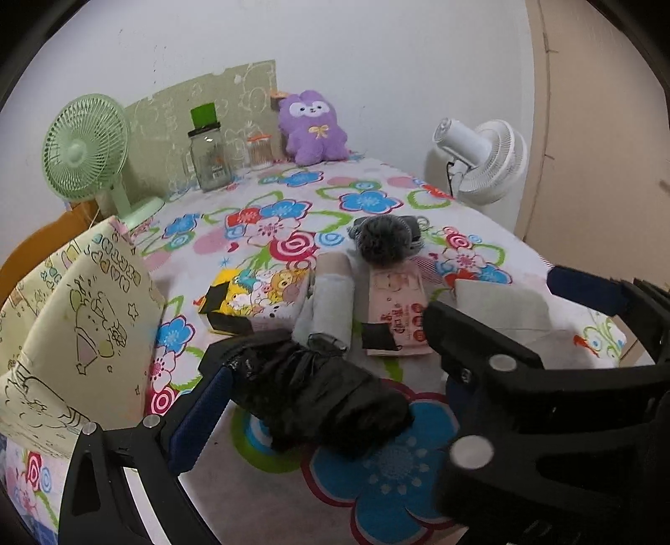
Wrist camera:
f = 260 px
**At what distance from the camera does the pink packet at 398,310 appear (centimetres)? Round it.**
16

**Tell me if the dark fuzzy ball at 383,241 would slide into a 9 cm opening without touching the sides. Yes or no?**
Yes

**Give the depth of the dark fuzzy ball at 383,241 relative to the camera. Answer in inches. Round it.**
7

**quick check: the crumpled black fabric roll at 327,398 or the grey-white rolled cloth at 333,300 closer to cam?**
crumpled black fabric roll

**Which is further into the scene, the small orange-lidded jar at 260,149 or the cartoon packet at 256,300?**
small orange-lidded jar

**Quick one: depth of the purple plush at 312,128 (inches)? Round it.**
18

